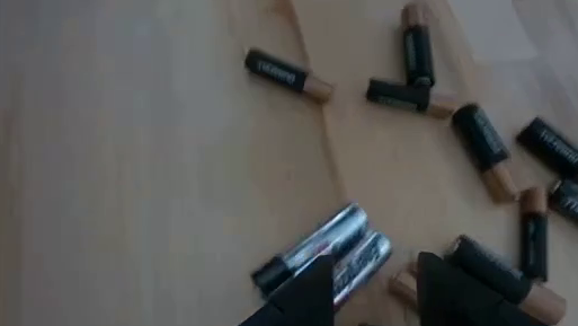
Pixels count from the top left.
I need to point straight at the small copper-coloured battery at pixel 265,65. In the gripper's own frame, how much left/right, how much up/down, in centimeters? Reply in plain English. Shift 4.3 cm to the left and 5.6 cm up.
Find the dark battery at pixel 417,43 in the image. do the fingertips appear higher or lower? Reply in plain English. The fingertips are lower in the image.
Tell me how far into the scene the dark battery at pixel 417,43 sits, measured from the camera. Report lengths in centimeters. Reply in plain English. Estimated at 18.4 cm.
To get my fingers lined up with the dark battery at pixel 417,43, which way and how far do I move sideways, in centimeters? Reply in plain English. Maybe 3.1 cm to the right.
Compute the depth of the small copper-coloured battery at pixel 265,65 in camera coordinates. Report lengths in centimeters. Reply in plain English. Its depth is about 16.8 cm.
